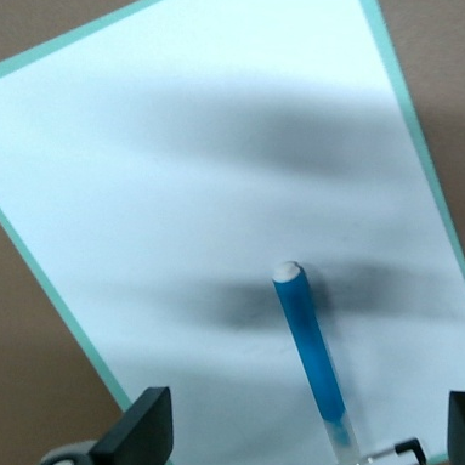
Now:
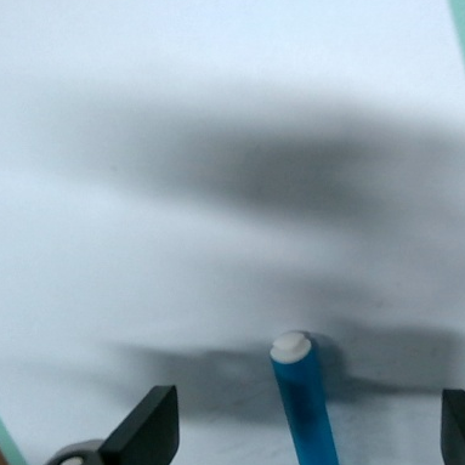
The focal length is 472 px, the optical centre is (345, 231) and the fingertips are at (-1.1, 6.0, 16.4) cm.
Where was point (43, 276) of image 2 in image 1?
[106, 226]
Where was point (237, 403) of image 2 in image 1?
[253, 316]
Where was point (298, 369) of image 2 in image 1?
[292, 288]
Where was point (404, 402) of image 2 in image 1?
[370, 309]
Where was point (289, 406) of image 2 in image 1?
[289, 314]
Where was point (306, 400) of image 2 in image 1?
[301, 311]
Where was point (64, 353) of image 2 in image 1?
[125, 281]
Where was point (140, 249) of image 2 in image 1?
[174, 205]
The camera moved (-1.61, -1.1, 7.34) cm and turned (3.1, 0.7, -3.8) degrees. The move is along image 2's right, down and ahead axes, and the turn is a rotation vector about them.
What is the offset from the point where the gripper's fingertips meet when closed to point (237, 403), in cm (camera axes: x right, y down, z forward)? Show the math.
In image 1: (253, 316)
Lens distortion: small
Without the rotation = (253, 316) rotated by (-3.1, -0.7, 3.8) degrees = (240, 336)
Disparity in y = 336 - 403 = -67 px
Pixels from centre = 336 - 231 = 105 px
Depth = (focal length * move down - pixels from centre * move ahead) / disparity = (472 * (-1.1) - 105 * 7.34) / (-67) = (-519.2 - 770.7) / (-67) = -1289.9 / (-67) = 19.3 cm
Right of the camera = (x - centre x) * depth / focal length = (237 - 345) * 19.3 / 472 = -4.4 cm
Down from the camera = (y - centre y) * depth / focal length = (403 - 231) * 19.3 / 472 = 7.0 cm
Offset = (right, down, depth) - fingertips = (-4.4, 7.0, 19.3) - (-1.1, 6.0, 16.4) = (-3.3, 1.0, 2.9) cm
Between the fingers? no
